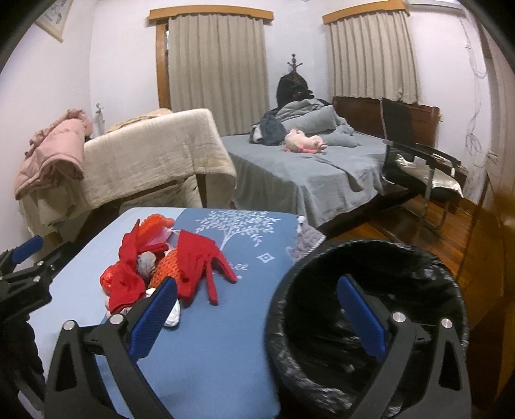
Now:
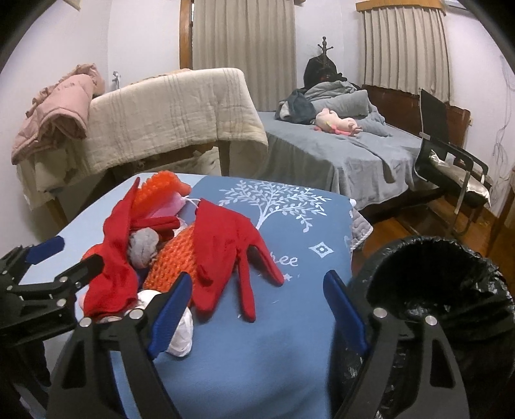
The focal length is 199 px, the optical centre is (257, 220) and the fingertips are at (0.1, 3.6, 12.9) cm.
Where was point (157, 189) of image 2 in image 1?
[151, 225]
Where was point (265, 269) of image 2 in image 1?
[224, 273]
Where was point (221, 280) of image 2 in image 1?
[194, 280]
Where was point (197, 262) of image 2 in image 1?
[180, 270]
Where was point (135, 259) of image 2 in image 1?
[142, 271]
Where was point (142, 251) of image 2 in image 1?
[146, 266]
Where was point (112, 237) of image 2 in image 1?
[126, 258]
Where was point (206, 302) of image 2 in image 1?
[186, 292]
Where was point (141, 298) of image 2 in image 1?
[148, 293]
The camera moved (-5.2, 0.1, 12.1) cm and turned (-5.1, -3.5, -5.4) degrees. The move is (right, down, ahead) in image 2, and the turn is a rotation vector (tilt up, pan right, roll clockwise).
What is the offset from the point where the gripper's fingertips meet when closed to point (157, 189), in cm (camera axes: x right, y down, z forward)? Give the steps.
Match in image 1: (151, 225)
Lens distortion: too large to triangulate
Depth by eye: about 21.3 cm
Right of the camera: about -12.0 cm
Down from the camera: about -3.7 cm
From the fingertips = (right, down, depth) - fingertips = (-12.0, -3.7, 21.3) - (0.1, 3.6, 12.9) = (-12.1, -7.3, 8.4) cm
Between the fingers? no
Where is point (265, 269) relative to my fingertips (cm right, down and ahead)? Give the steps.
Match in image 1: (224, 273)
Lens distortion: too large to triangulate
Depth by eye: about 23.1 cm
Right of the camera: about 0.9 cm
Down from the camera: about 5.9 cm
From the fingertips = (right, down, depth) - fingertips = (0.9, 5.9, 23.1) - (0.1, 3.6, 12.9) = (0.8, 2.3, 10.2) cm
Between the fingers? no
